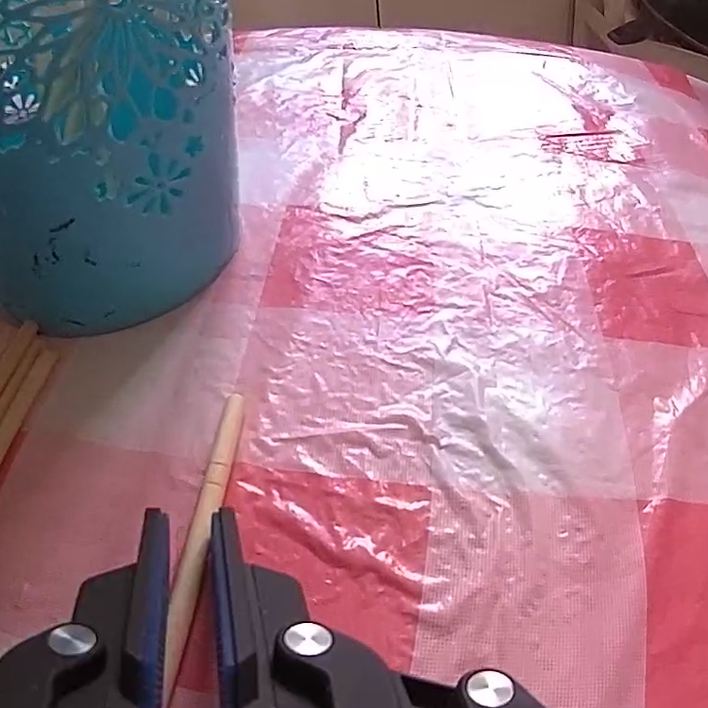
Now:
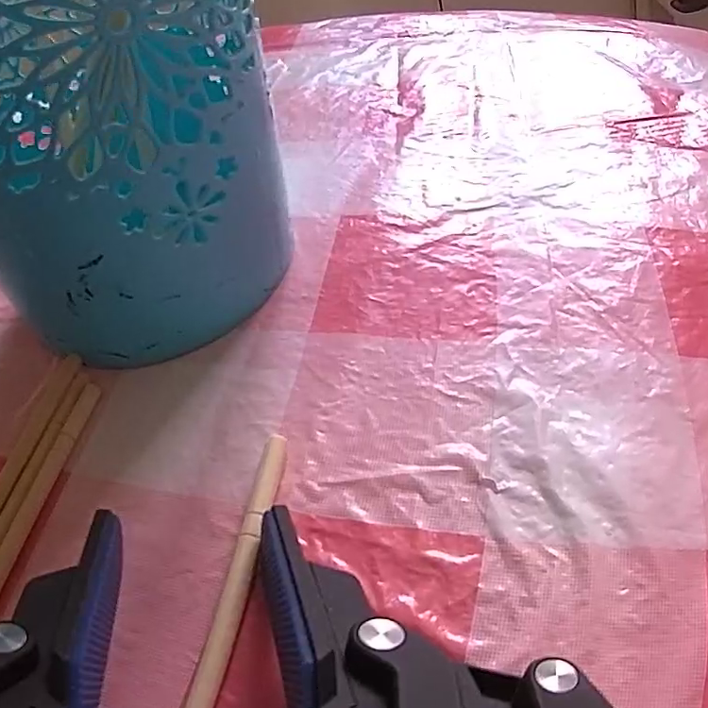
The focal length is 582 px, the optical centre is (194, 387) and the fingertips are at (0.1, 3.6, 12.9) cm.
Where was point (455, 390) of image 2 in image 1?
[397, 359]
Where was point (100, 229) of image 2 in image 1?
[75, 194]
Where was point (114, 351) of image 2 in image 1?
[72, 318]
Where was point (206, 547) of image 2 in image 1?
[169, 498]
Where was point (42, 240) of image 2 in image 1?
[18, 200]
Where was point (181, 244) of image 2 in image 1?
[148, 213]
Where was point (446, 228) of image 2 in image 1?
[385, 220]
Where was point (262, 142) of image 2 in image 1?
[226, 126]
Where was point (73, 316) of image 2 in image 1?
[36, 280]
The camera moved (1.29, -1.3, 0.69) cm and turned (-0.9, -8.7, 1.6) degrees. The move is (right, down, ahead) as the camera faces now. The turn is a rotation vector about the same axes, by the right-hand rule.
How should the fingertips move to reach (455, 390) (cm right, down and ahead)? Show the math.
Same point in image 1: (397, 359)
Lens distortion: large, but it has little effect on this depth
Without the rotation = (397, 359) rotated by (0.9, 8.7, -1.6) degrees = (502, 340)
Shift in y = 340 − 390 = -50 px
Pixels from centre = 340 − 387 = -47 px
Depth = (focal length × move down − pixels from centre × move ahead) / shift = (582 × (-1.3) − (-47) × 0.69) / (-50) = (-756.6 − (-32.43)) / (-50) = -724.17 / (-50) = 14.5 cm
Right of the camera ≈ 7.0 cm
Down from the camera ≈ 0.1 cm
From the fingertips = (right, down, depth) − fingertips = (7.0, 0.1, 14.5) − (0.1, 3.6, 12.9) = (6.9, -3.5, 1.6) cm
Between the fingers? no
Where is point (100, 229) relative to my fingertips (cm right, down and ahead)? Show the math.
Same point in image 1: (75, 194)
Lens distortion: small
Without the rotation = (75, 194) rotated by (0.9, 8.7, -1.6) degrees = (159, 190)
Shift in x = 159 − 100 = 59 px
Pixels from centre = 159 − 194 = -35 px
Depth = (focal length × move right − pixels from centre × move ahead) / shift = (582 × 1.29 − (-35) × 0.69) / 59 = (750.78 − (-24.15)) / 59 = 774.93 / 59 = 13.1 cm
Right of the camera ≈ -2.2 cm
Down from the camera ≈ -3.7 cm
From the fingertips = (right, down, depth) − fingertips = (-2.2, -3.7, 13.1) − (0.1, 3.6, 12.9) = (-2.3, -7.3, 0.2) cm
Between the fingers? no
